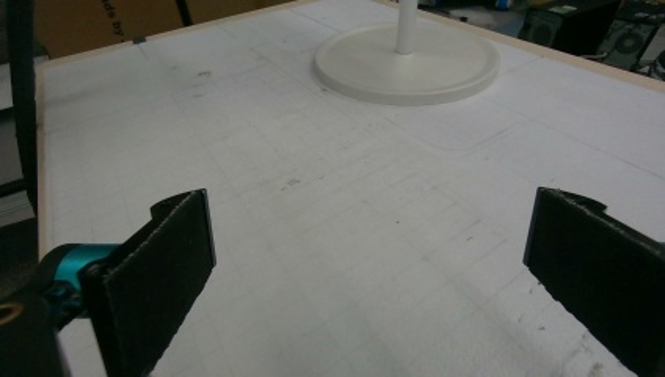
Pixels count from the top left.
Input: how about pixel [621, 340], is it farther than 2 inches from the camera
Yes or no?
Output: yes
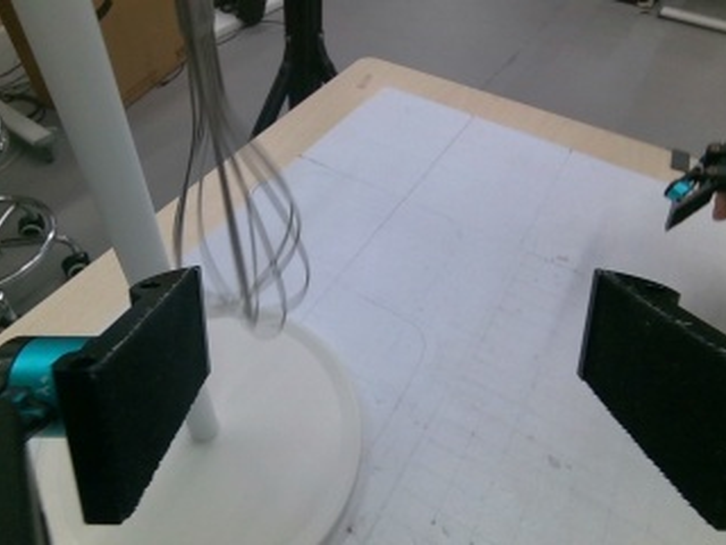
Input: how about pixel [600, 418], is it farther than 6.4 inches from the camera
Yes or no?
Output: yes
